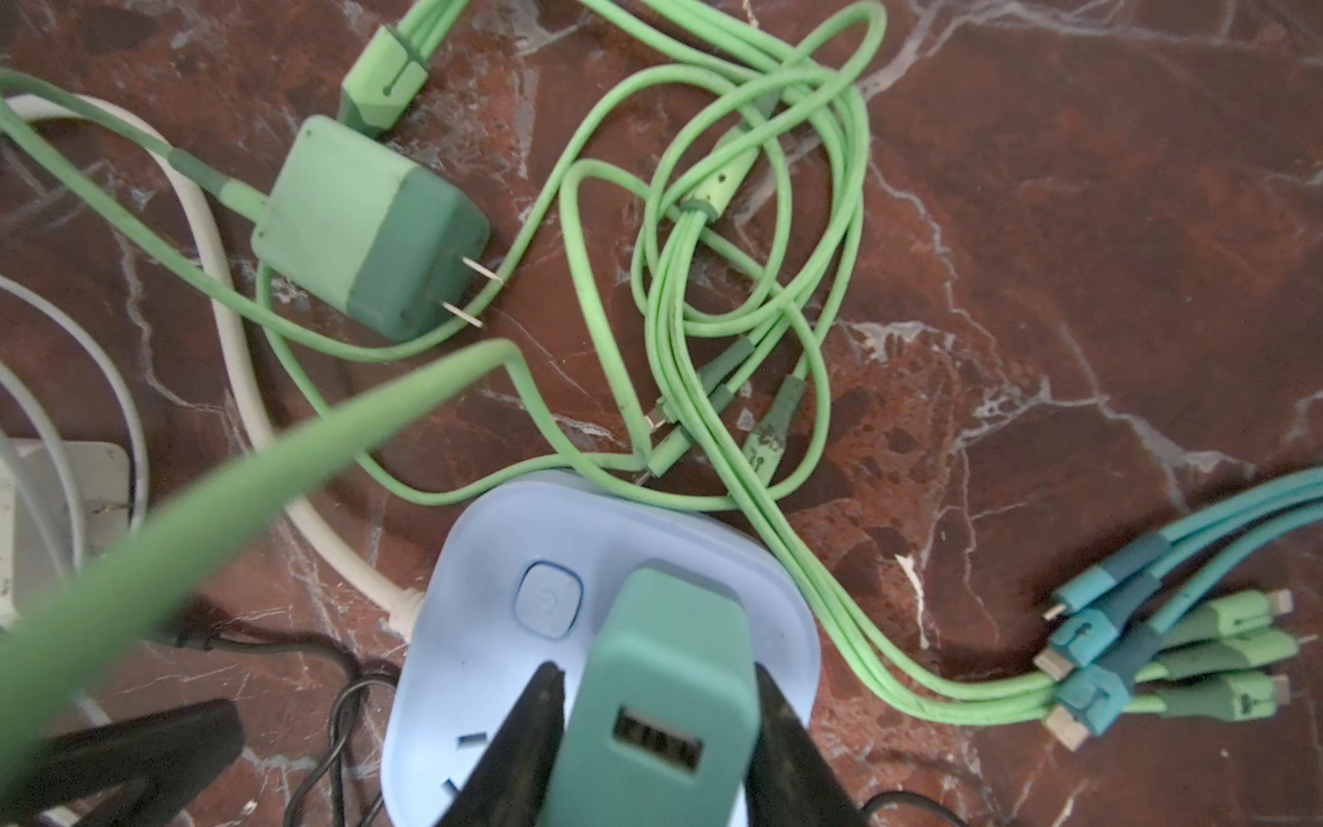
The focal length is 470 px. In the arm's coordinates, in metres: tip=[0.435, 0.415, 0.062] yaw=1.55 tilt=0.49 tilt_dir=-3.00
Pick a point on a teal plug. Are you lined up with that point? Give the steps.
Teal plug: pixel (665, 708)
Going straight down, the gripper lands at: (639, 683)
Offset right in the picture ≈ 0.007 m
Offset up in the picture ≈ 0.009 m (measured in the arm's xy plane; from this camera angle, the point appears below the landing spot)
Picture right, in the arm's axes = (cos(yaw), sin(yaw)) = (cos(1.55), sin(1.55)) = (0.021, 1.000)
Picture up, in the arm's axes = (-sin(yaw), cos(yaw)) = (-1.000, 0.021)
Move = offset right × picture right + offset up × picture up = 0.007 × (0.021, 1.000) + 0.009 × (-1.000, 0.021) = (-0.009, 0.007) m
New position = tip + move = (0.435, 0.415) + (-0.009, 0.007) = (0.426, 0.422) m
Distance to move = √((-0.009)² + 0.007²) = 0.011 m
Lined up (within 0.02 m)? 0.011 < 0.02, so yes
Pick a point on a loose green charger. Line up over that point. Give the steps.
Loose green charger: pixel (373, 229)
Going straight down, the gripper lands at: (639, 683)
Offset right in the picture ≈ -0.070 m
Offset up in the picture ≈ 0.096 m
Picture right, in the arm's axes = (cos(yaw), sin(yaw)) = (cos(1.55), sin(1.55)) = (0.021, 1.000)
Picture up, in the arm's axes = (-sin(yaw), cos(yaw)) = (-1.000, 0.021)
Move = offset right × picture right + offset up × picture up = -0.070 × (0.021, 1.000) + 0.096 × (-1.000, 0.021) = (-0.097, -0.068) m
New position = tip + move = (0.435, 0.415) + (-0.097, -0.068) = (0.338, 0.347) m
Distance to move = √((-0.097)² + (-0.068)²) = 0.118 m
Lined up before the move (within 0.02 m)? 0.118 ≥ 0.02, so no
